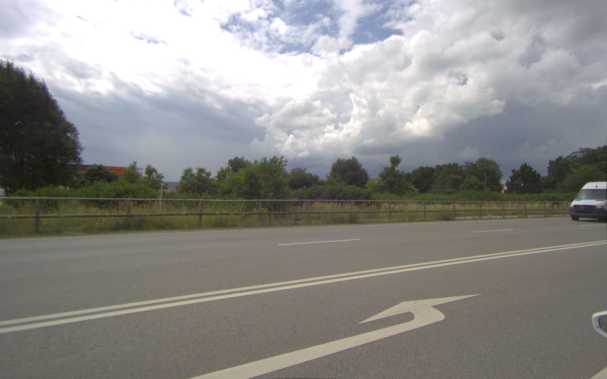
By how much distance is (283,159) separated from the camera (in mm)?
20277

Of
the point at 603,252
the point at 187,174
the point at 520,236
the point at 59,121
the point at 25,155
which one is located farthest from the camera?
the point at 187,174

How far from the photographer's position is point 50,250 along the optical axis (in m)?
7.02

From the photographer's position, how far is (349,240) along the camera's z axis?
9.58 metres

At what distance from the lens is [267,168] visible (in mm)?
19596

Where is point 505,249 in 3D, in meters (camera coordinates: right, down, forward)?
(5.43, 1.51, 8.48)

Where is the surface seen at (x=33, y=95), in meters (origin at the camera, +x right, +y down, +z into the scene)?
(-24.09, -8.22, 27.52)

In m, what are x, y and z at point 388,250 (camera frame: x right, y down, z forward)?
(2.13, 1.46, 8.00)

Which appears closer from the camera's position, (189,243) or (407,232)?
(189,243)

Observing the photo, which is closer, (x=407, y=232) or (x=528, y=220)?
(x=407, y=232)

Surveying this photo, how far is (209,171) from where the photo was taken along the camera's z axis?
3949 cm

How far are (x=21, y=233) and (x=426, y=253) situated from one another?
1152cm

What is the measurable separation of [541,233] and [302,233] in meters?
9.38

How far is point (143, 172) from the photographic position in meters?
34.1

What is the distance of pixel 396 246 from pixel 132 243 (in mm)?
7123

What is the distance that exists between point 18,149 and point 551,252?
40.5m

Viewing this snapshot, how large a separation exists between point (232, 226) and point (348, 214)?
6396 mm

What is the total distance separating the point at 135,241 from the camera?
855 centimetres

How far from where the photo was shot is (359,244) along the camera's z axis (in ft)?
29.1

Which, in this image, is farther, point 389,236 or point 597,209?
point 597,209

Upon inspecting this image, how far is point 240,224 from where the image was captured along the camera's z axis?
12.8m

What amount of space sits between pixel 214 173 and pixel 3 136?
22352mm

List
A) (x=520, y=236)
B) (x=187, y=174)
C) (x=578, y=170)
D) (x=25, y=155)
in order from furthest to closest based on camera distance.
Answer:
(x=578, y=170), (x=187, y=174), (x=25, y=155), (x=520, y=236)
